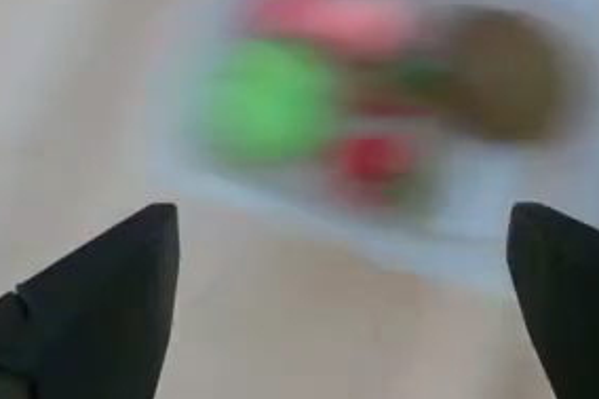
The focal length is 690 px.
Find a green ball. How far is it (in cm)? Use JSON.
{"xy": [273, 106], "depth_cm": 27.1}
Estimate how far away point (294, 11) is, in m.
0.307
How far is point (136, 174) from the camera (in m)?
0.308
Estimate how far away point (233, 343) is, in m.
0.294
